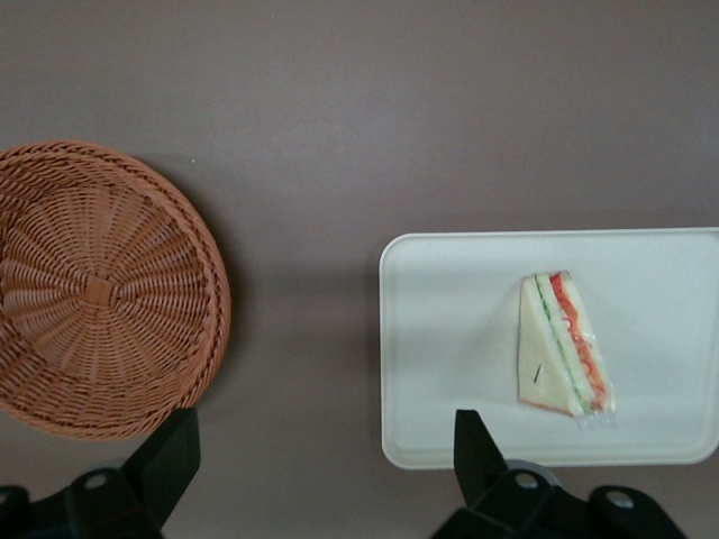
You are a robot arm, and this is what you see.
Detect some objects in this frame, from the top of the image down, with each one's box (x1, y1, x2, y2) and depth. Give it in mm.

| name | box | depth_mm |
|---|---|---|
| brown wicker basket | [0, 140, 230, 439] | 451 |
| white plastic tray | [380, 228, 719, 468] | 465 |
| wrapped sandwich | [518, 271, 616, 417] | 394 |

